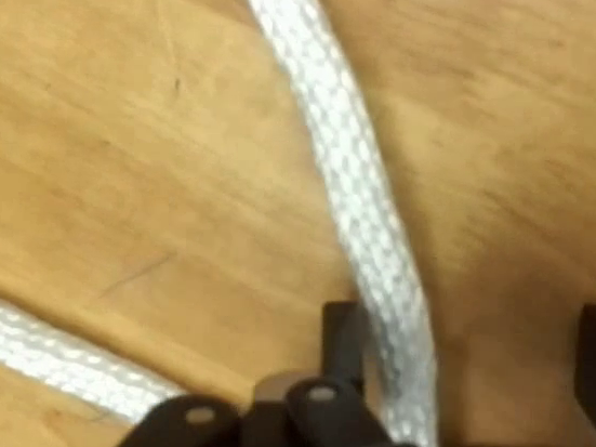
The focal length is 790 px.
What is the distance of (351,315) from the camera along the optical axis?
0.16 meters

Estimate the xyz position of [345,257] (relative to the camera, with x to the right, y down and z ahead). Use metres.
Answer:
(0.011, 0.008, 0.182)

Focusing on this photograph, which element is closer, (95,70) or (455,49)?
(455,49)

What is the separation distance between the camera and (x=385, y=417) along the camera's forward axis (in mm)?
177

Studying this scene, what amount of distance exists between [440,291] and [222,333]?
5.5cm

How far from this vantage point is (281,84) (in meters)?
0.18

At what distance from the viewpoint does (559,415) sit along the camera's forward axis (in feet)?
0.58

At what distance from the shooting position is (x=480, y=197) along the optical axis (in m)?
0.17

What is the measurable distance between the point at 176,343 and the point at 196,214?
3.4 centimetres

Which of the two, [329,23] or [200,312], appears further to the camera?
[200,312]

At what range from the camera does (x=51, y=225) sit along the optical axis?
0.653 ft

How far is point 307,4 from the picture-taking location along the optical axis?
165mm

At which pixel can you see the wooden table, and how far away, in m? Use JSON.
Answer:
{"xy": [44, 119], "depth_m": 0.193}

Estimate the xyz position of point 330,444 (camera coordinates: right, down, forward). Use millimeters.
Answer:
(5, 31, 109)

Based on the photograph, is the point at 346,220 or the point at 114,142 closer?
the point at 346,220

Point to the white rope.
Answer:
[334, 119]

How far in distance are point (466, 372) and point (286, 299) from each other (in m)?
0.04

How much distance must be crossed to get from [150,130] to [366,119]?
2.07 inches

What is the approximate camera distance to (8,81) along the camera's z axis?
194 mm
